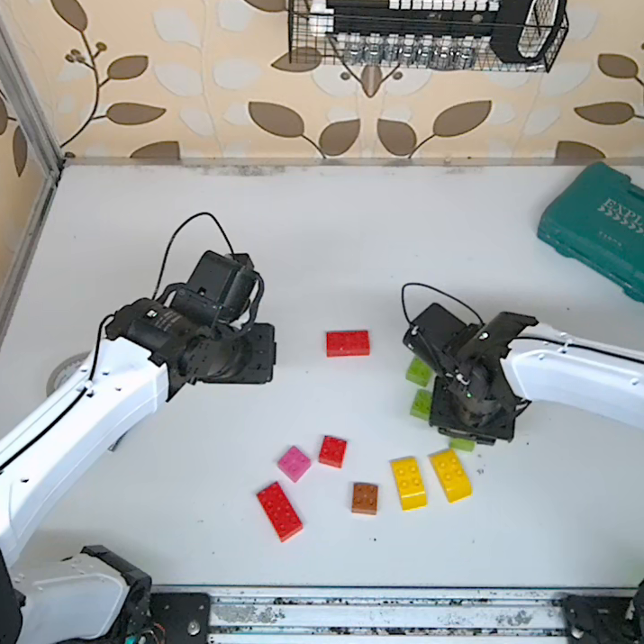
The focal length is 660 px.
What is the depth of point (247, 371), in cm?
73.3
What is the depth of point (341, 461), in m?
0.88
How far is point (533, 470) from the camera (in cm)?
88.6
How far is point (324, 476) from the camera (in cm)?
87.2
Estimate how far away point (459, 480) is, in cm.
85.8
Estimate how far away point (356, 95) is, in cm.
115.1
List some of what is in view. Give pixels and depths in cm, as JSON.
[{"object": "pink lego brick", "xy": [294, 462], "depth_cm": 86.7}, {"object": "long red lego", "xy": [272, 499], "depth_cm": 83.5}, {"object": "orange lego brick", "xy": [364, 497], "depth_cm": 83.7}, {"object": "red long lego brick", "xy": [341, 343], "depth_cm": 97.3}, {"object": "yellow lego brick", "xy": [413, 495], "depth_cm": 84.5}, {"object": "green plastic tool case", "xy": [638, 241], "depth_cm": 105.0}]
